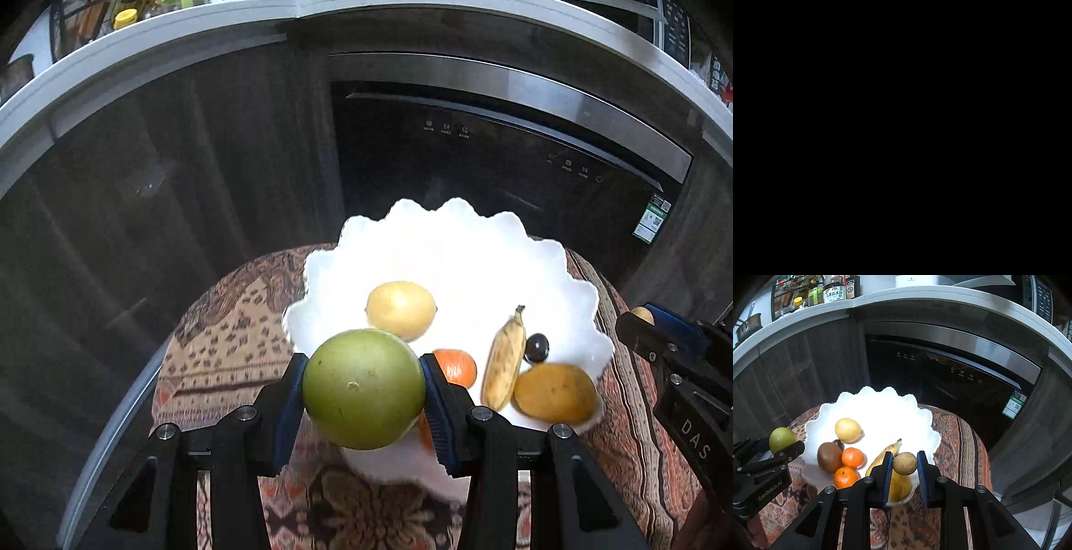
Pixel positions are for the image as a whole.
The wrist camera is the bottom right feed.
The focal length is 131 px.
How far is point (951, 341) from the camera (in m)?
0.27
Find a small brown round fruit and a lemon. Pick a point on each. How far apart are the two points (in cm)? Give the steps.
Small brown round fruit: at (904, 463), depth ≈ 11.6 cm
Lemon: at (848, 430), depth ≈ 25.2 cm
Difference in the image plane ≈ 11.7 cm
Depth difference = 25.2 - 11.6 = 13.6 cm
Straight-line distance = √(difference in the image plane² + depth difference²) = √(11.7² + 13.6²) = 17.9 cm
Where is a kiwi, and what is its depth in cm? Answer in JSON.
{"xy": [829, 460], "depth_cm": 19.8}
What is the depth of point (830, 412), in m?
0.28
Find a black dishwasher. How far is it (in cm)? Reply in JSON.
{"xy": [934, 374], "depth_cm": 37.4}
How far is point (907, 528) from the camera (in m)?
0.17
